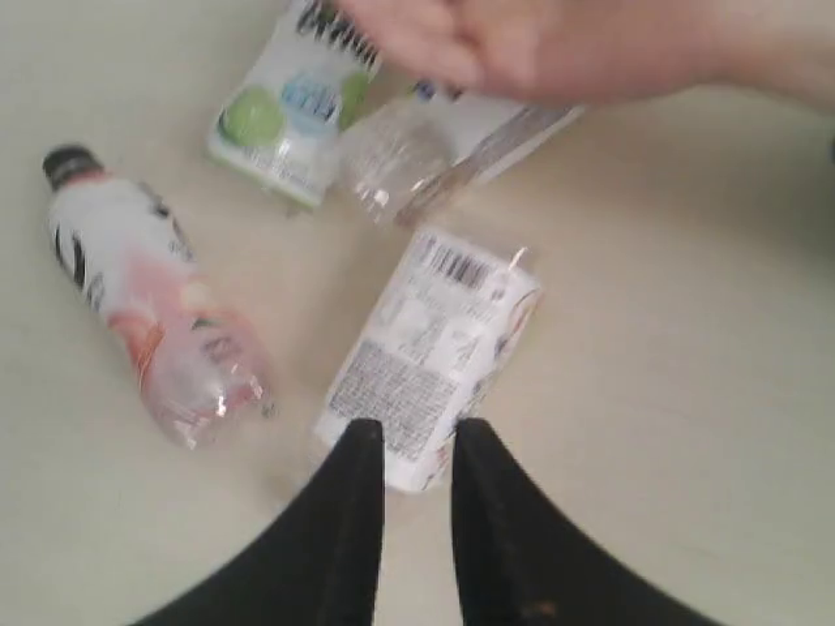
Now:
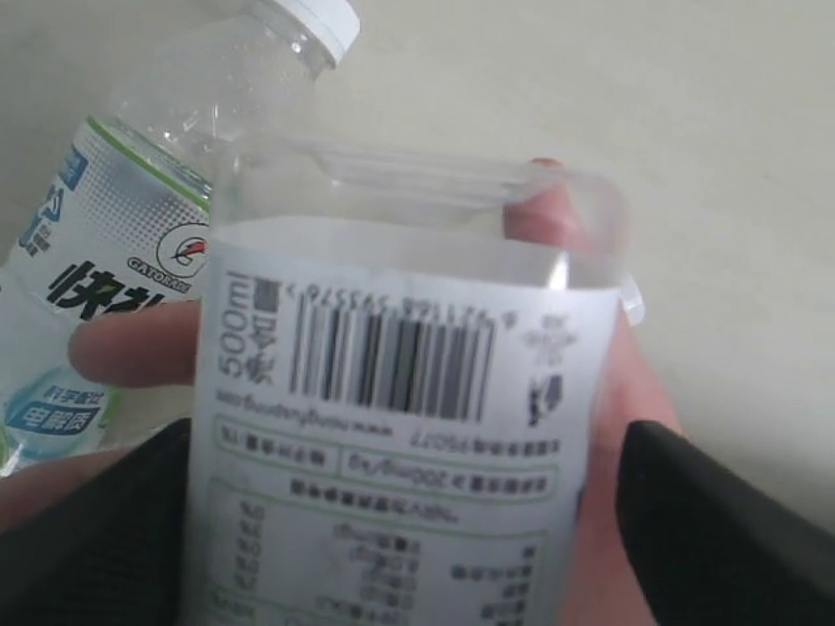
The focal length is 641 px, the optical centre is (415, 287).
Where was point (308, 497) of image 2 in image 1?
moved
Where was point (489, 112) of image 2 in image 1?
out of view
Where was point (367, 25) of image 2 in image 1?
out of view
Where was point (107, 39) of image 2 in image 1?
out of view
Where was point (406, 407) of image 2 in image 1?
moved
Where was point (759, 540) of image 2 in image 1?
on the gripper
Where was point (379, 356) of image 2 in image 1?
moved
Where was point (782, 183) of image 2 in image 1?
out of view
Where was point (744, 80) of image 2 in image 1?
out of view
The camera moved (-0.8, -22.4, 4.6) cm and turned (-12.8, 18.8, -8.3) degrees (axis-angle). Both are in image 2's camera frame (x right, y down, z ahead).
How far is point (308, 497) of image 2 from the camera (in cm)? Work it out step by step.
In image 1: it moved, so can't triangulate
Estimated depth ≈ 8.1 cm
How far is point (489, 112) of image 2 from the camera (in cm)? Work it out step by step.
In image 1: out of view, so can't triangulate
Estimated depth ≈ 28.1 cm
